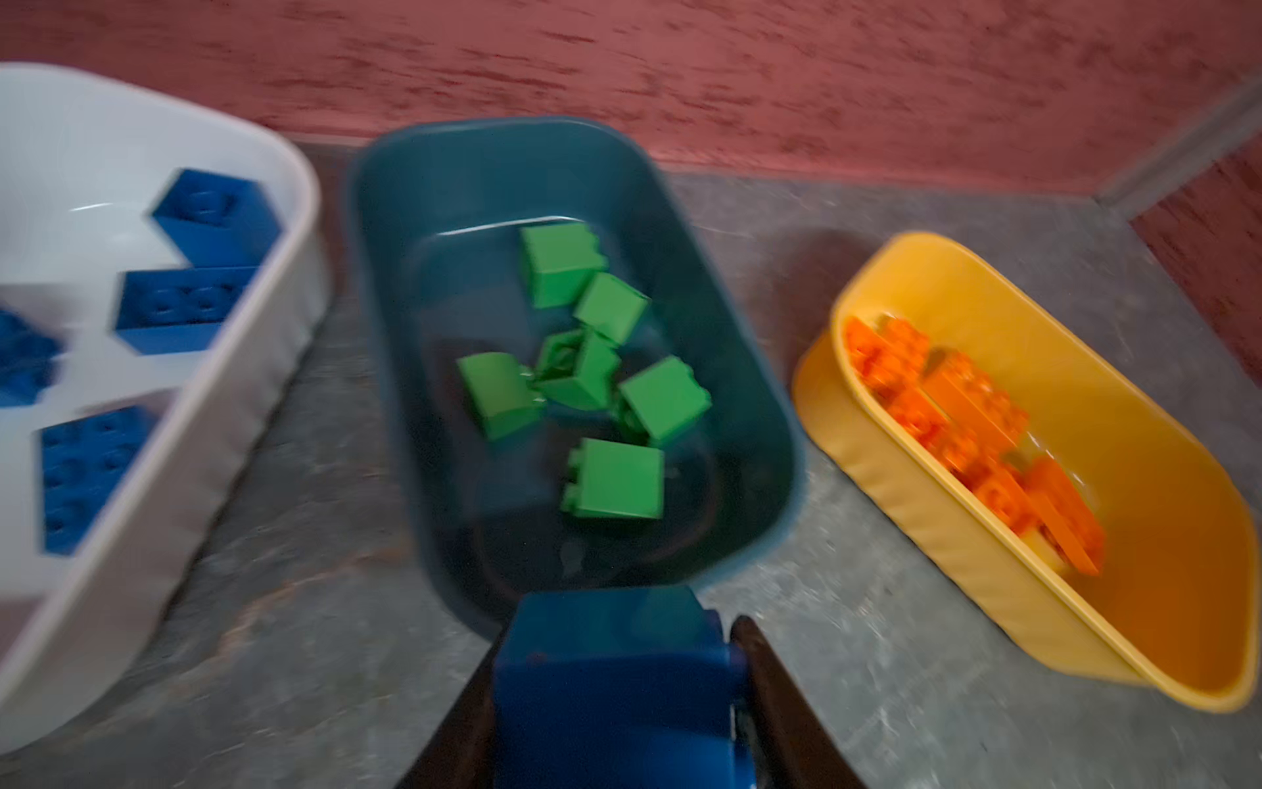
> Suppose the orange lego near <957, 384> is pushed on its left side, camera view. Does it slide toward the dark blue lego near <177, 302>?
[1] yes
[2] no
2
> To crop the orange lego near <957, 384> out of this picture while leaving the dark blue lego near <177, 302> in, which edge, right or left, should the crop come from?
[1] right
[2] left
1
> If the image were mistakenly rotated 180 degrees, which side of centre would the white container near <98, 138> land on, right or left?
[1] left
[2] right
2
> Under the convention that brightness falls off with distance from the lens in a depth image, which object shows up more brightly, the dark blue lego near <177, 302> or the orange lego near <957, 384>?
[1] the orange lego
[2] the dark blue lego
2
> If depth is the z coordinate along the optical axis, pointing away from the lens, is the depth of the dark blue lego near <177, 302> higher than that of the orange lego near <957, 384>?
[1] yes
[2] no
2
